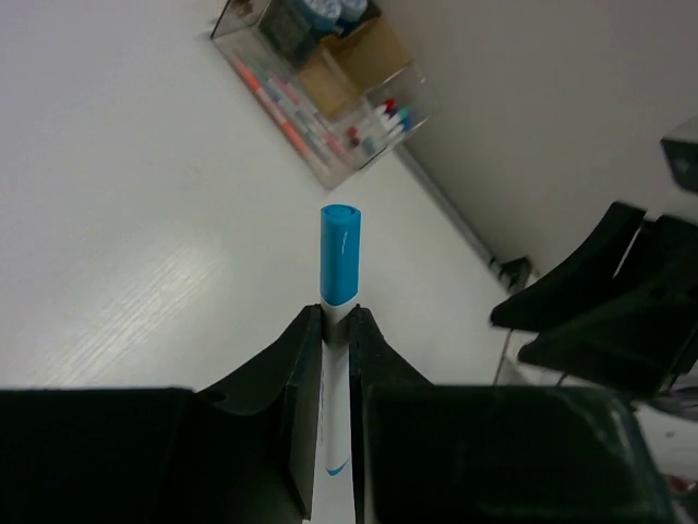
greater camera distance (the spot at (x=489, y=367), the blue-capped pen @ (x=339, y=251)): the spot at (x=489, y=367)
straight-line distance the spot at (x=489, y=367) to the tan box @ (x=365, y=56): 50.4 centimetres
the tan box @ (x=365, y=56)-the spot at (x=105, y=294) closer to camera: the spot at (x=105, y=294)
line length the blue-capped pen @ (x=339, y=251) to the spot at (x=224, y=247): 32.7 centimetres
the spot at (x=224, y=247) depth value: 42.5 centimetres
